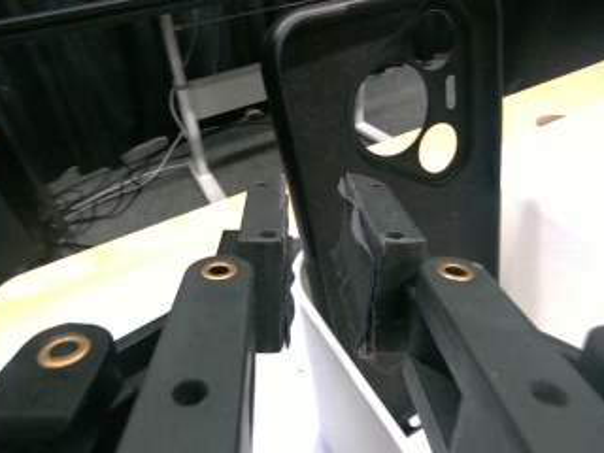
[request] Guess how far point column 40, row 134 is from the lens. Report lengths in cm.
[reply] 161.7 centimeters.
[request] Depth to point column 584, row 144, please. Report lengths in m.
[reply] 0.370 meters.
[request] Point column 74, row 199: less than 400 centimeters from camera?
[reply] Yes.
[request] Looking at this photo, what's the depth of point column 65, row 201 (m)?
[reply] 1.657 meters.
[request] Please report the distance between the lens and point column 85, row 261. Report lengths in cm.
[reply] 31.8 centimeters.
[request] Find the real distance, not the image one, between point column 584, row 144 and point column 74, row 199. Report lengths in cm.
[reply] 176.1 centimeters.
